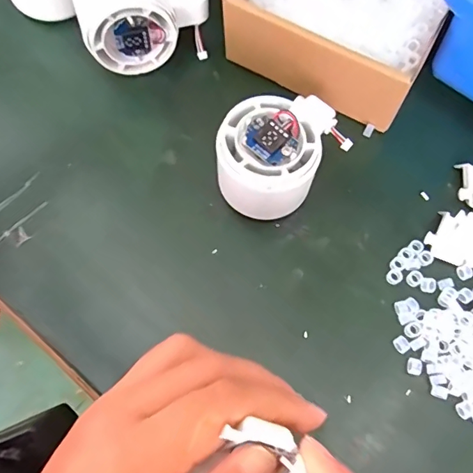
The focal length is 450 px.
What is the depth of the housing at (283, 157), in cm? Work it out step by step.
Opposite edges: (215, 144), (352, 144)
Actual size ≈ 8.2 cm
Size in pixels = 352 − 215 = 137 px
Distance = focal length × actual size / size in pixels = 450 × 8.2 / 137 = 26.9 cm
